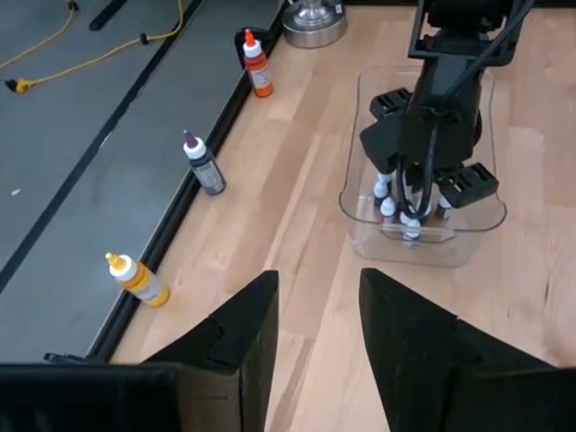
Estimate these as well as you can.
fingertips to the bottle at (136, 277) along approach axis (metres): 0.301
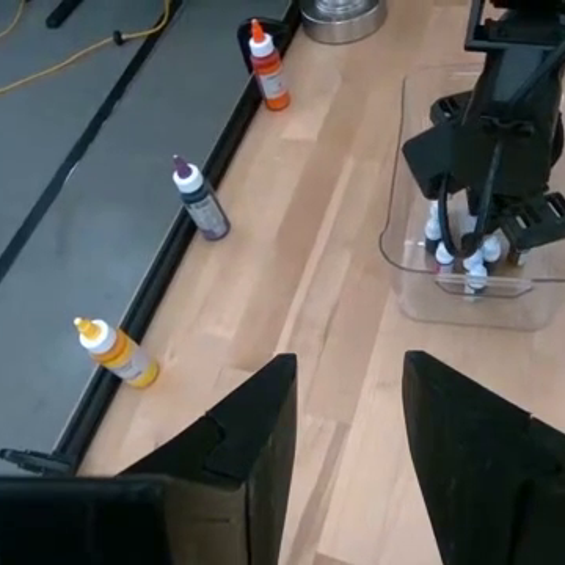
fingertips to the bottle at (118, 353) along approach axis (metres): 0.310
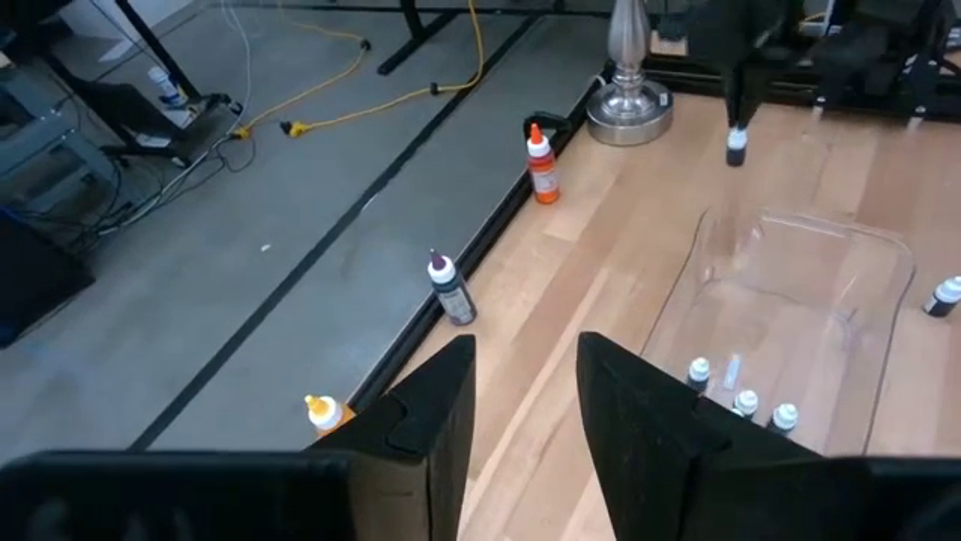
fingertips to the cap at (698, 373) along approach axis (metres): 0.301
